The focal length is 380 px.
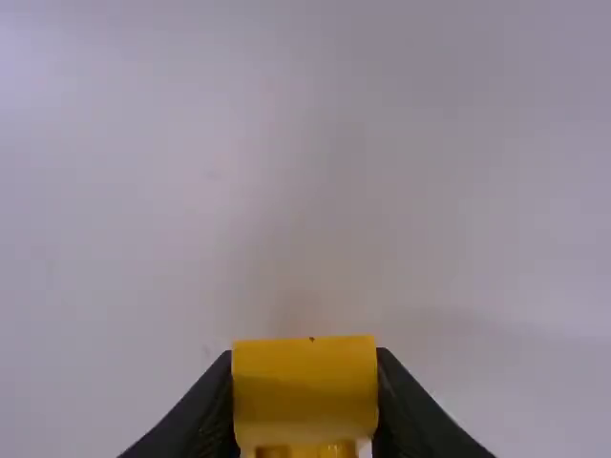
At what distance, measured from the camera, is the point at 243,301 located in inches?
5.35

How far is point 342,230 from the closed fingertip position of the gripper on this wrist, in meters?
0.05

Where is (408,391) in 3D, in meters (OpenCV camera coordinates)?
(0.019, 0.029, 0.069)

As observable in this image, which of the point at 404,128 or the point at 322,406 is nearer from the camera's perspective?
the point at 322,406

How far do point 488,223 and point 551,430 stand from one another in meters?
0.09

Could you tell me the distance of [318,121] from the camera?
12.1 cm

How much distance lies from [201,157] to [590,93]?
12.6 centimetres

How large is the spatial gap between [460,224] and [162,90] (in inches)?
4.26

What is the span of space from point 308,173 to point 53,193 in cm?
8.8

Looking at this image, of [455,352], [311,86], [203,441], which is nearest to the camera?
[203,441]

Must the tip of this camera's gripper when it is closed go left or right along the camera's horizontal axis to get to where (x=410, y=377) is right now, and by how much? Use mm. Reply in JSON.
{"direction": "right", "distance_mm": 20}

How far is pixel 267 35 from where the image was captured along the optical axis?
115 millimetres

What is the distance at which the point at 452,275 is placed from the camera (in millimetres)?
132

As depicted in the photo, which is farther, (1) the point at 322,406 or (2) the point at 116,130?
(2) the point at 116,130

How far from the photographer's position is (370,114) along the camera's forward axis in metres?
0.12

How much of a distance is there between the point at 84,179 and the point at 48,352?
0.230 feet

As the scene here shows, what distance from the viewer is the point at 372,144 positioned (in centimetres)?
12.2

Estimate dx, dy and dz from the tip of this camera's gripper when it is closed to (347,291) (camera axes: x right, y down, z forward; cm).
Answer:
(1.4, -1.4, 3.9)

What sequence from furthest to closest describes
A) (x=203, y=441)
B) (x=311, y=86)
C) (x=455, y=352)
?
(x=455, y=352), (x=311, y=86), (x=203, y=441)

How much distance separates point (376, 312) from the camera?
0.446ft

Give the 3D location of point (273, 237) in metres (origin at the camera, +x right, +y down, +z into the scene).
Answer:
(-0.012, 0.001, 0.130)

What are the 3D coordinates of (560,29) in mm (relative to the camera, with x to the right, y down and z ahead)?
(78, -62, 113)

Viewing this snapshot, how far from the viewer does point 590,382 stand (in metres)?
0.14

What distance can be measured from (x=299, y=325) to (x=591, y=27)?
0.13 meters

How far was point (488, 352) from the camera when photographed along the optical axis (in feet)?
0.46

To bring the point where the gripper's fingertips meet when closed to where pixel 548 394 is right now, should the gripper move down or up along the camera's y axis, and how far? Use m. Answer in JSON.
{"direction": "down", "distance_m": 0.027}
